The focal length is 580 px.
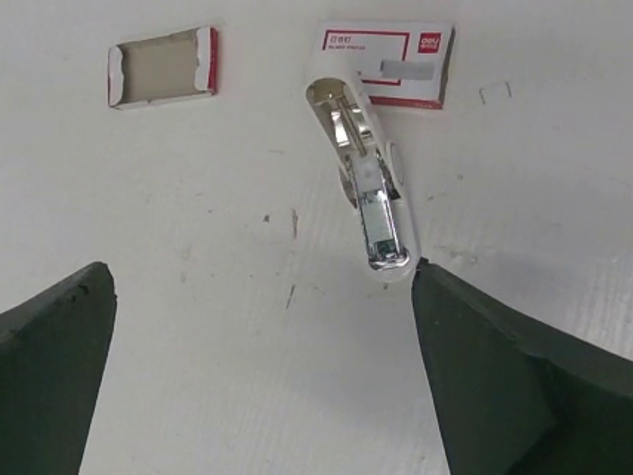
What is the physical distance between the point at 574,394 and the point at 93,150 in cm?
33.2

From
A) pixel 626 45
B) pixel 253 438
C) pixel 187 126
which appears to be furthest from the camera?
pixel 187 126

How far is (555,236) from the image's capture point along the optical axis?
0.857 feet

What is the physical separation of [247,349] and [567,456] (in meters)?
0.24

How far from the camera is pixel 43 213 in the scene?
36.1cm

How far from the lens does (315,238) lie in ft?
0.98

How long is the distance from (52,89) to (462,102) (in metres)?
0.26

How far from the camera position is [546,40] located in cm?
26.7

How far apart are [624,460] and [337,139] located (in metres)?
0.21

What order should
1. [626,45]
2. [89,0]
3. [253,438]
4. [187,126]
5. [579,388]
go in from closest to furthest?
[579,388]
[626,45]
[253,438]
[187,126]
[89,0]

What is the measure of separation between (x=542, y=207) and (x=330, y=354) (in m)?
0.12

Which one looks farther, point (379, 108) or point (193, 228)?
point (193, 228)

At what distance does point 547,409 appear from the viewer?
0.276 ft

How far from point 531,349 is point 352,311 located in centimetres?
19.8

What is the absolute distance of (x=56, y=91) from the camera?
36.4 cm

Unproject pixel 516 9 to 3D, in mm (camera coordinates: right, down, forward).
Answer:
(94, -107, 271)

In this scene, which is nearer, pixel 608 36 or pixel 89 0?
pixel 608 36

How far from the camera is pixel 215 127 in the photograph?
32.2 cm

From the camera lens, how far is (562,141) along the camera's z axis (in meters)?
0.26

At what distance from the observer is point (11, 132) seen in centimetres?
37.5

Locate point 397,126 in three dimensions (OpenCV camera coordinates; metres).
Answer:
(0.039, -0.055, 0.287)

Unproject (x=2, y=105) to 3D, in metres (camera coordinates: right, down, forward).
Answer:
(-0.220, -0.092, 0.381)

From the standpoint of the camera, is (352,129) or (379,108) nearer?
(352,129)
